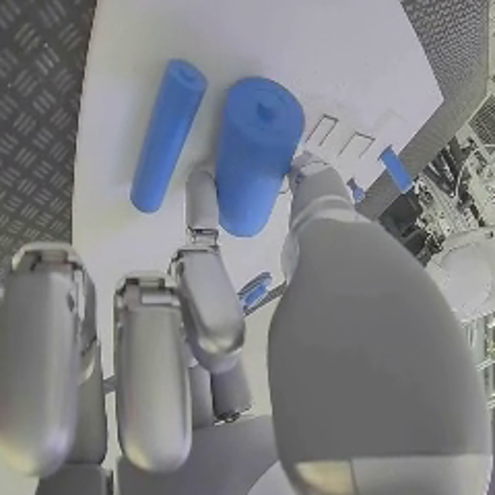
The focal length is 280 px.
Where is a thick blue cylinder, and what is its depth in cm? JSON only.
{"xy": [180, 95], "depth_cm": 7.8}
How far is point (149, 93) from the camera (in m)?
0.085
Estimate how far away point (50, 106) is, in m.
0.067
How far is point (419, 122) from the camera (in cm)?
29.8
